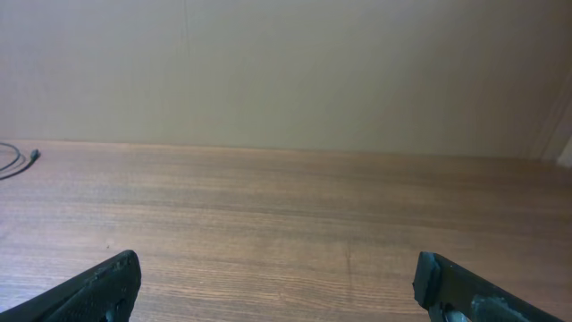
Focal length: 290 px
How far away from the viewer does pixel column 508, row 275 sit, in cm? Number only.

32.9

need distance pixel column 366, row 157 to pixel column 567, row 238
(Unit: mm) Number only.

320

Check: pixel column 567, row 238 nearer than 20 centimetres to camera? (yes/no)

no

